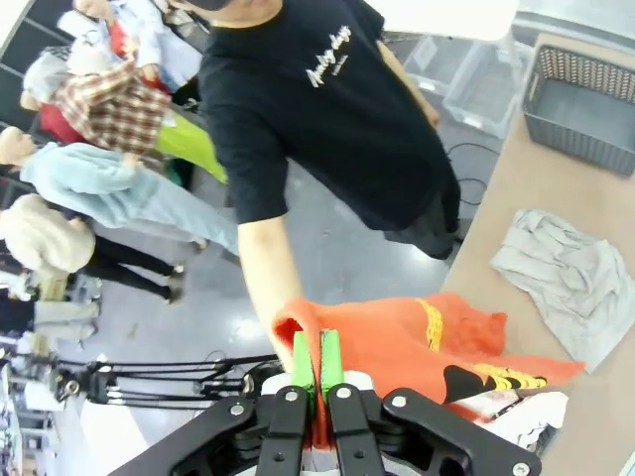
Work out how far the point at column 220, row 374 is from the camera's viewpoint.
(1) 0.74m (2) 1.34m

2

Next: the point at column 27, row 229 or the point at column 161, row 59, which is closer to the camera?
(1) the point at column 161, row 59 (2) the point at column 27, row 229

1

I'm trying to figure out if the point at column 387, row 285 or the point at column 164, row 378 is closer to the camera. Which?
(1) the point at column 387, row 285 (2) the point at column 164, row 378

2

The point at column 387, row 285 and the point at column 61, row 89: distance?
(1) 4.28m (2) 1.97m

2

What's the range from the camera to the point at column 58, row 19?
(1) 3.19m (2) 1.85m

1

